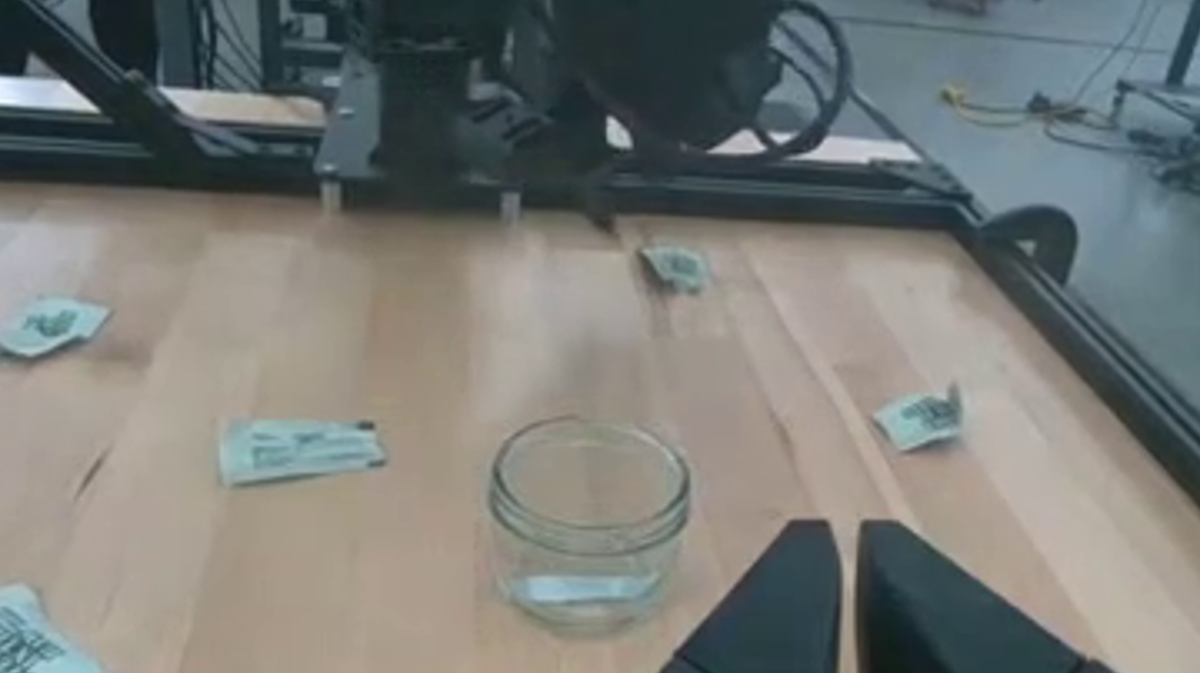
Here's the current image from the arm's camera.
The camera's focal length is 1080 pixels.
### How wide does the hand have to open to take the jar (centimeters)? Roughly is fine. Write numbers in words.
six centimetres

